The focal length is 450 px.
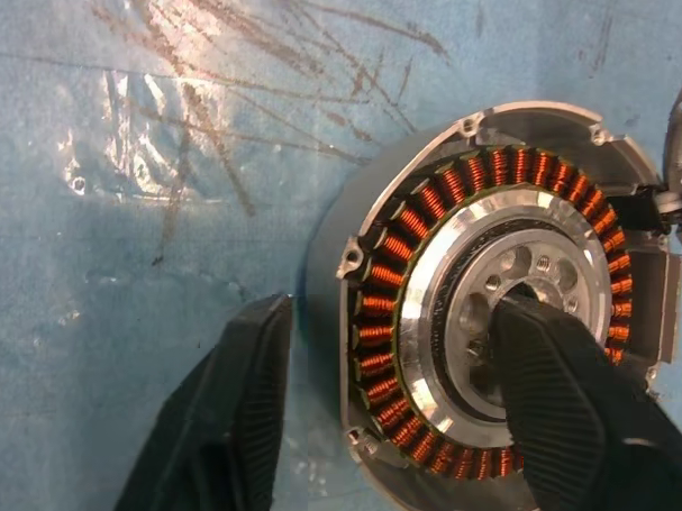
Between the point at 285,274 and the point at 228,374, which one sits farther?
the point at 285,274

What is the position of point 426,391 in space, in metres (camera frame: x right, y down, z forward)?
(0.019, 0.030, 0.096)

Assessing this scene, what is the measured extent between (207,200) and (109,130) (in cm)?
2.5

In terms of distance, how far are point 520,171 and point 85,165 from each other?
95 millimetres

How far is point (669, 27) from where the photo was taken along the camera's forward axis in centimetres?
15.2

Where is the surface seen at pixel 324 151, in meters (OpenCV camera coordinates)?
(-0.004, -0.026, 0.111)

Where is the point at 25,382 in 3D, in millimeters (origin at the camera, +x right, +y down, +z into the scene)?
(-66, 27, 91)

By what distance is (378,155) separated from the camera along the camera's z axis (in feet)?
0.38

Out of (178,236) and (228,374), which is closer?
(228,374)

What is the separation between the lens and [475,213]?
97mm

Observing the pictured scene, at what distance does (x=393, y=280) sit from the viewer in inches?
3.65

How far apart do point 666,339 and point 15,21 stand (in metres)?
0.17

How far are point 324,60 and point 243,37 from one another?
20 mm

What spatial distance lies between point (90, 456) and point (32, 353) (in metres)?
0.03

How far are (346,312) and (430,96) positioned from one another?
6.7cm

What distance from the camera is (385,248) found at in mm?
91

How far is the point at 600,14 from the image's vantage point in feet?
0.46

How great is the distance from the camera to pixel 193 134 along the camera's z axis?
0.10 meters

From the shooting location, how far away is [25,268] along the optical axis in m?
0.09

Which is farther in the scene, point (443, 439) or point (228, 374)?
point (443, 439)

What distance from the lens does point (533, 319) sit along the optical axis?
8.8 cm
